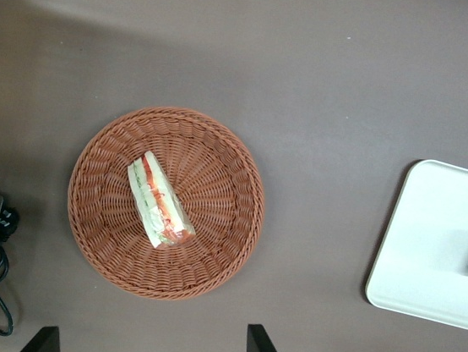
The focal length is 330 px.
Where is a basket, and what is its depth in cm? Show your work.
Pixel: (226, 253)
Opposite edges: (68, 203), (263, 203)
Size in pixels = 263 - 68 = 195 px
True size ≈ 29.0 cm
Depth = focal length · true size / size in pixels = 330 · 29.0 / 195 = 49.1 cm
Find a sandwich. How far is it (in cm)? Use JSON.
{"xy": [157, 200], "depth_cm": 44.3}
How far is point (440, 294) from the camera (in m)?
0.574
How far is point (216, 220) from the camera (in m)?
0.534
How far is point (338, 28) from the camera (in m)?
0.502
